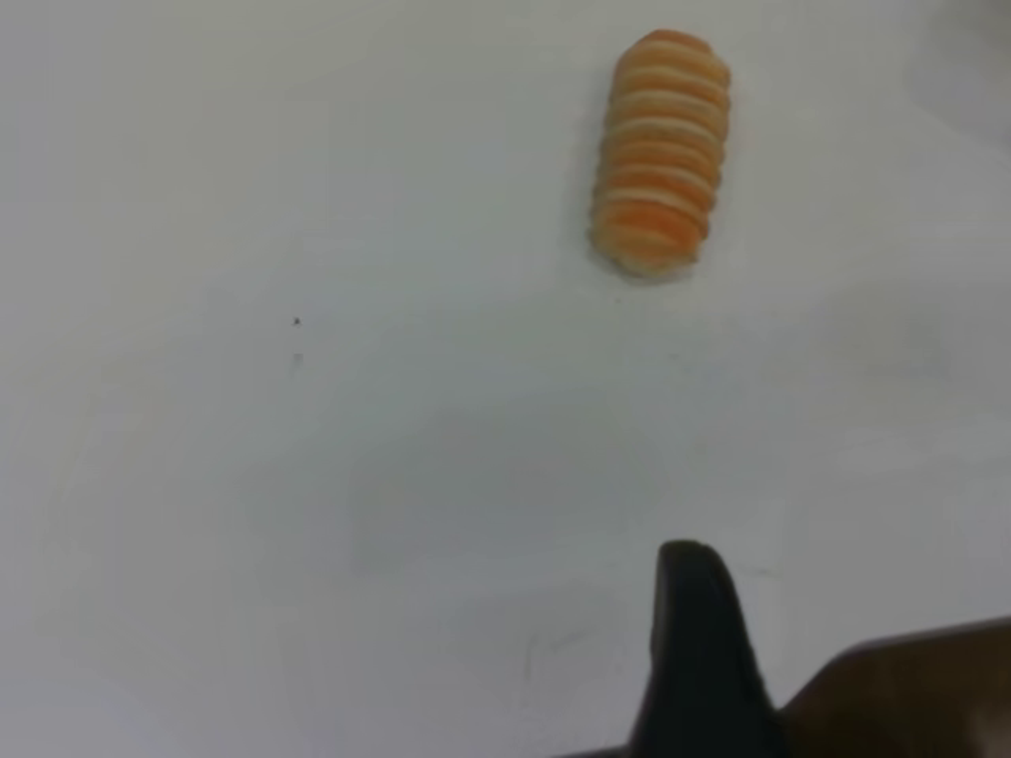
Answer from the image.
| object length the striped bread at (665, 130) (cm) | 11.6 |
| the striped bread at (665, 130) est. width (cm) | 5.7 |
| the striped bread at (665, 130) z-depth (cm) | 44.9 |
